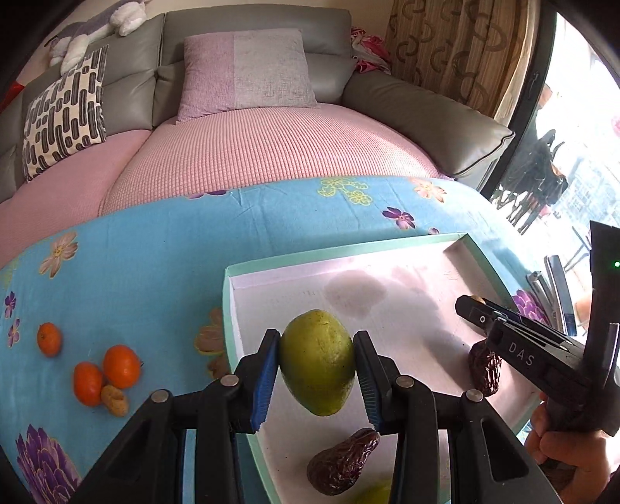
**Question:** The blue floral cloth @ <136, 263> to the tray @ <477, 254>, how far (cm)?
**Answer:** 41 cm

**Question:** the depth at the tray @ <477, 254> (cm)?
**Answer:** 25 cm

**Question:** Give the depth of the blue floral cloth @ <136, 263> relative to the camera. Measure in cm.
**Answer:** 21 cm

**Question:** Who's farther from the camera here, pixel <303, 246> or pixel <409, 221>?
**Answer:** pixel <409, 221>

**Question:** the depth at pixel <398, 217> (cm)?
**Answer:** 31 cm

